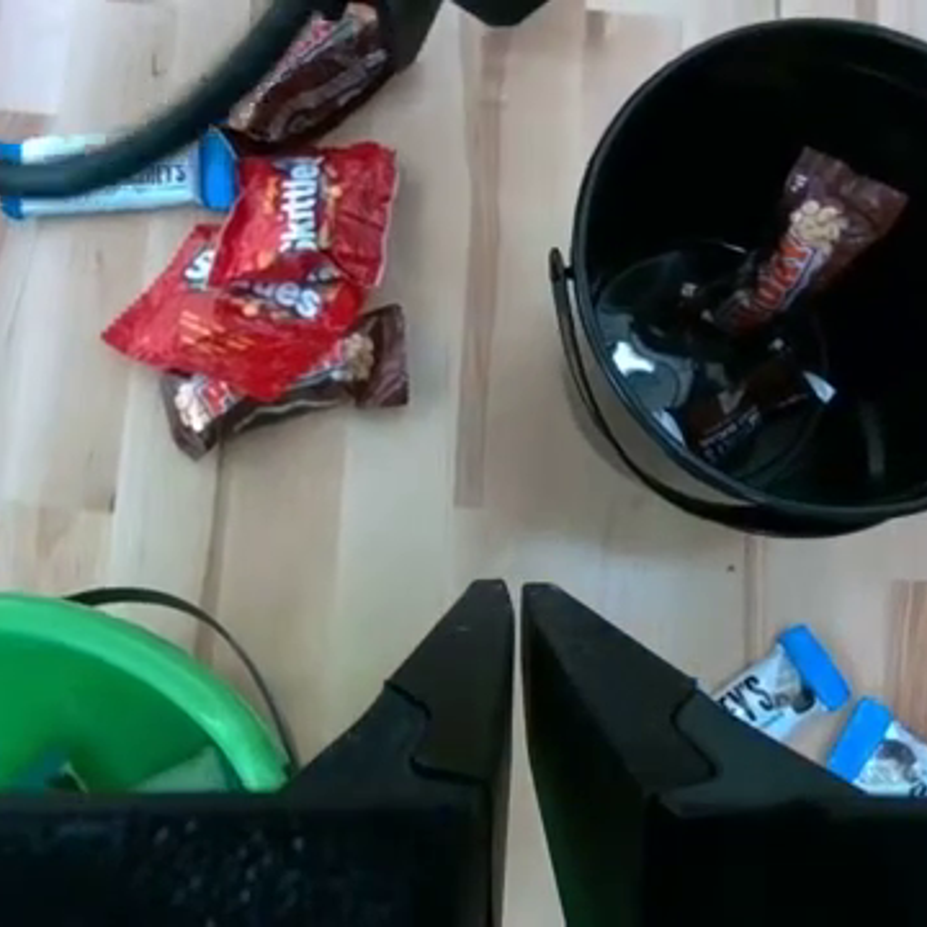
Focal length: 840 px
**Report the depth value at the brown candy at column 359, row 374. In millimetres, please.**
319

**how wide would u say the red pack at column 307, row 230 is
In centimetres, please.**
6.3

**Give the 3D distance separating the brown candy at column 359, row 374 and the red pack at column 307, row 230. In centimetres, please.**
5.8

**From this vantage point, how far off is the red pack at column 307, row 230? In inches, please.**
12.4

